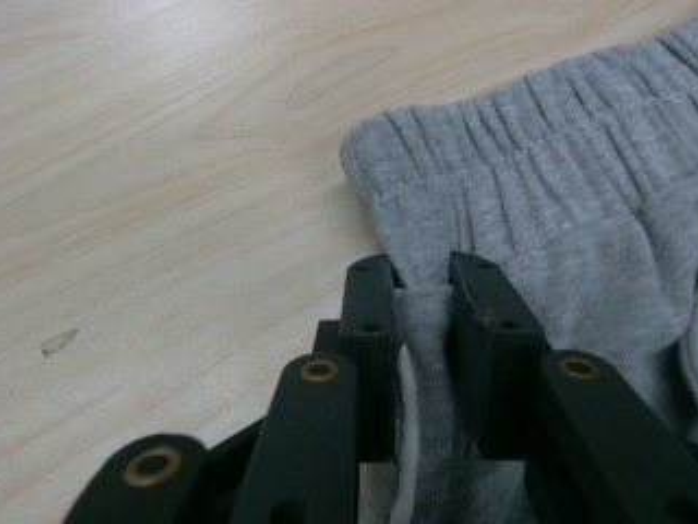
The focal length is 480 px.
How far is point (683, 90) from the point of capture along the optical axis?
5.08 inches

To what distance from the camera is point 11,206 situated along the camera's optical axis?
13.6cm

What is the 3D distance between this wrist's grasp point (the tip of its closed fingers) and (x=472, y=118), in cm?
4.9

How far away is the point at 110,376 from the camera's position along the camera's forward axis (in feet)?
0.39

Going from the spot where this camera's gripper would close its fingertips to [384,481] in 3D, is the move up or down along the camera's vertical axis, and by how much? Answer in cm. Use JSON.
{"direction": "down", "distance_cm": 3.3}

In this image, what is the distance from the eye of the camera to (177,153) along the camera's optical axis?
0.14 metres

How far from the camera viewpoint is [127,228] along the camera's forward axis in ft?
0.43

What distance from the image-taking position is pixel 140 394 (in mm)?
117

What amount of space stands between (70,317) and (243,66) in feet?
0.28

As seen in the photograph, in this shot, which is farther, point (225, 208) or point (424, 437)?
point (225, 208)

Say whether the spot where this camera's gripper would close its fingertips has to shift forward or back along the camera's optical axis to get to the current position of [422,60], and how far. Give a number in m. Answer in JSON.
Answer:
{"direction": "forward", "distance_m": 0.032}

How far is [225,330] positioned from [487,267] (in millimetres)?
66

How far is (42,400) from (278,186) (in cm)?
7.8

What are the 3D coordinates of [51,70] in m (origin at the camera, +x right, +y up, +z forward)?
(-0.091, 0.058, 0.150)

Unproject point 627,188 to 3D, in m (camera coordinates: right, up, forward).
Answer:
(0.069, 0.018, 0.112)

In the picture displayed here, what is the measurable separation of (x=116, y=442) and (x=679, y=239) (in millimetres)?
137

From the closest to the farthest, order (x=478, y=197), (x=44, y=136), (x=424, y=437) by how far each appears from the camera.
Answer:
(x=424, y=437) → (x=478, y=197) → (x=44, y=136)

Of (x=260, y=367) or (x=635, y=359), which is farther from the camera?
(x=260, y=367)

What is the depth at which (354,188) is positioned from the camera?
11.8 cm

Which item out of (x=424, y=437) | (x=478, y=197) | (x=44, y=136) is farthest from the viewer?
(x=44, y=136)

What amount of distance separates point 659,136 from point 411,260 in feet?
0.26

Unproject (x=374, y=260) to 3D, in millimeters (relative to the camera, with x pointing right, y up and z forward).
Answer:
(5, 0, 100)

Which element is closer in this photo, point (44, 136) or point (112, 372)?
point (112, 372)

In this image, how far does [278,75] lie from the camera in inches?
5.73

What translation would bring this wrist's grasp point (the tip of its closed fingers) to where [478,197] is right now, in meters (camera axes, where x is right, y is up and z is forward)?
(0.014, 0.023, 0.001)

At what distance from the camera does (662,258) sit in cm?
10.1
